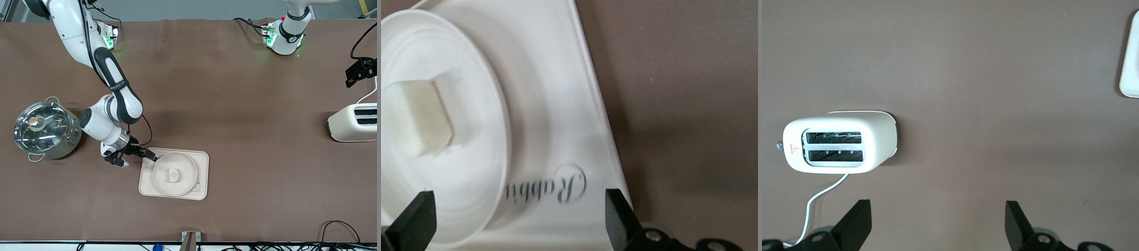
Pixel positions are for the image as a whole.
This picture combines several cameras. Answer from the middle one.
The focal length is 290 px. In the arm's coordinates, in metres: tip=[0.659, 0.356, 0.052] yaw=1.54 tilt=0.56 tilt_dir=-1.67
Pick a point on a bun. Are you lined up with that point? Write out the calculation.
Bun: pixel (419, 118)
Spot straight below the gripper: (560, 168)
Gap right in the image ≈ -0.103 m
Gap up in the image ≈ 0.034 m
Image right, in the arm's axes = (cos(yaw), sin(yaw)) = (cos(1.54), sin(1.54)) = (0.031, 1.000)
Image up, in the arm's axes = (-sin(yaw), cos(yaw)) = (-1.000, 0.031)
Move = gap right × image right + gap up × image up = -0.103 × (0.031, 1.000) + 0.034 × (-1.000, 0.031) = (-0.037, -0.102) m
Target = tip + move = (0.659, 0.356) + (-0.037, -0.102) = (0.622, 0.254) m
Distance to move = √((-0.037)² + (-0.102)²) = 0.109 m
Lined up (within 0.02 m)? 0.109 ≥ 0.02, so no
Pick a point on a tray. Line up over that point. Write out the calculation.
Tray: pixel (552, 75)
Spot straight below the gripper: (560, 168)
Gap right in the image ≈ -0.004 m
Gap up in the image ≈ 0.066 m
Image right, in the arm's axes = (cos(yaw), sin(yaw)) = (cos(1.54), sin(1.54)) = (0.031, 1.000)
Image up, in the arm's axes = (-sin(yaw), cos(yaw)) = (-1.000, 0.031)
Move = gap right × image right + gap up × image up = -0.004 × (0.031, 1.000) + 0.066 × (-1.000, 0.031) = (-0.066, -0.002) m
Target = tip + move = (0.659, 0.356) + (-0.066, -0.002) = (0.593, 0.354) m
Distance to move = √((-0.066)² + (-0.002)²) = 0.066 m
Lined up already (within 0.02 m)? 0.066 ≥ 0.02, so no
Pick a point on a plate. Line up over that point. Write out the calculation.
Plate: pixel (472, 104)
Spot straight below the gripper: (560, 168)
Gap right in the image ≈ -0.080 m
Gap up in the image ≈ 0.042 m
Image right, in the arm's axes = (cos(yaw), sin(yaw)) = (cos(1.54), sin(1.54)) = (0.031, 1.000)
Image up, in the arm's axes = (-sin(yaw), cos(yaw)) = (-1.000, 0.031)
Move = gap right × image right + gap up × image up = -0.080 × (0.031, 1.000) + 0.042 × (-1.000, 0.031) = (-0.044, -0.079) m
Target = tip + move = (0.659, 0.356) + (-0.044, -0.079) = (0.615, 0.277) m
Distance to move = √((-0.044)² + (-0.079)²) = 0.090 m
Lined up already (within 0.02 m)? 0.090 ≥ 0.02, so no
